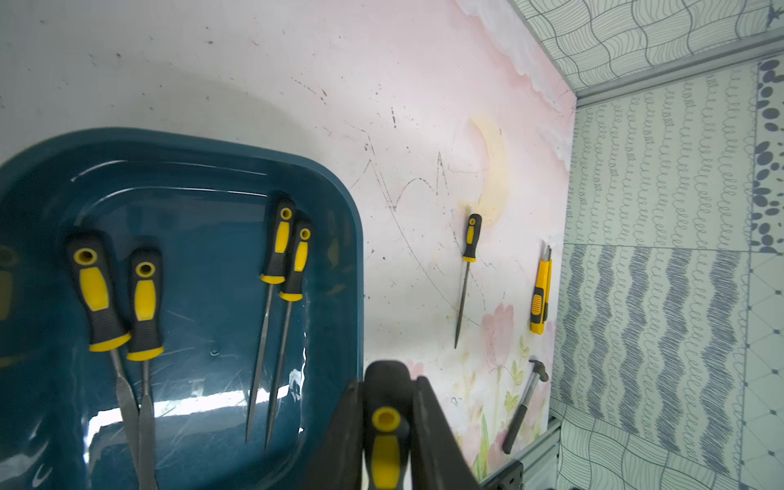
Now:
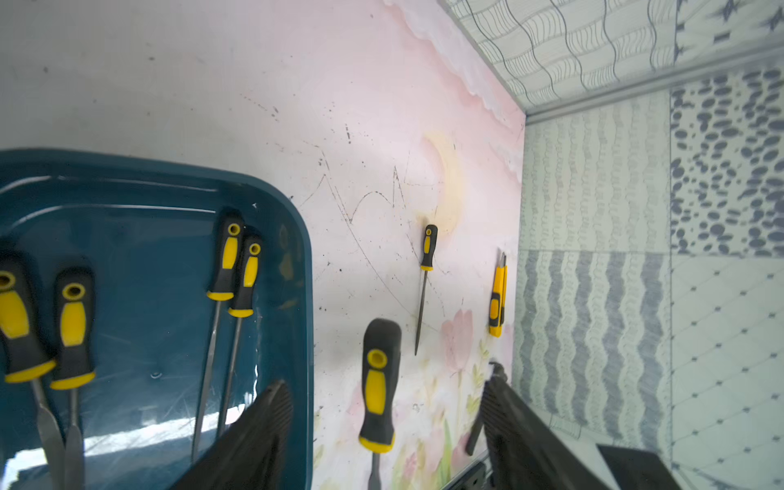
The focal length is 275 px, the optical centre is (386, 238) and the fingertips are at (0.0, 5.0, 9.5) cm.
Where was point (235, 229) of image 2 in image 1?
[287, 214]
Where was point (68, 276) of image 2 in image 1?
[141, 255]
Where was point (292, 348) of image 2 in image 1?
[338, 334]
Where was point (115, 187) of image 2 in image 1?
[178, 170]
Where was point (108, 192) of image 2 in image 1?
[173, 175]
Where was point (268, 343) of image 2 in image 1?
[316, 327]
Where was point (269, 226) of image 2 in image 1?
[318, 211]
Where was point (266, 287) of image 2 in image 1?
[315, 272]
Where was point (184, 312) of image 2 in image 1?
[240, 294]
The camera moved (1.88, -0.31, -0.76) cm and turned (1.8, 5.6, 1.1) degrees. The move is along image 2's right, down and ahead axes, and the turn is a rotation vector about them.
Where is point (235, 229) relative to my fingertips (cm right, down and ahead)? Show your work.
In image 1: (287, 214)
Lens distortion: small
Corrected for the turn = (287, 214) rotated by (-1.8, -5.6, -1.1) degrees = (255, 224)
Disparity in x = 255 − 235 = 20 px
Pixels from centre = 255 − 386 = -131 px
Depth = (focal length × move right − pixels from centre × move ahead) ÷ disparity = (275 × 1.88 − (-131) × (-0.76)) ÷ 20 = (517 − 99.56) ÷ 20 = 417.44 ÷ 20 = 20.9 cm
Right of the camera = (x − centre x) × depth ÷ focal length = (235 − 386) × 20.9 ÷ 275 = -11.5 cm
Down from the camera = (y − centre y) × depth ÷ focal length = (229 − 238) × 20.9 ÷ 275 = -0.7 cm
From the fingertips = (right, down, depth) − fingertips = (-11.5, -0.7, 20.9) − (0.0, 5.0, 9.5) = (-11.5, -5.7, 11.4) cm
If I closed now, would that point be between the fingertips? no
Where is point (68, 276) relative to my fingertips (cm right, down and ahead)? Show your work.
In image 1: (141, 255)
Lens distortion: small
Corrected for the turn = (141, 255) rotated by (-1.8, -5.6, -1.1) degrees = (88, 271)
Disparity in x = 88 − 68 = 20 px
Pixels from centre = 88 − 386 = -298 px
Depth = (focal length × move right − pixels from centre × move ahead) ÷ disparity = (275 × 1.88 − (-298) × (-0.76)) ÷ 20 = (517 − 226.48) ÷ 20 = 290.52 ÷ 20 = 14.5 cm
Right of the camera = (x − centre x) × depth ÷ focal length = (68 − 386) × 14.5 ÷ 275 = -16.8 cm
Down from the camera = (y − centre y) × depth ÷ focal length = (276 − 238) × 14.5 ÷ 275 = 2.0 cm
From the fingertips = (right, down, depth) − fingertips = (-16.8, 2.0, 14.5) − (0.0, 5.0, 9.5) = (-16.8, -3.0, 5.0) cm
If I closed now, would that point be between the fingertips? no
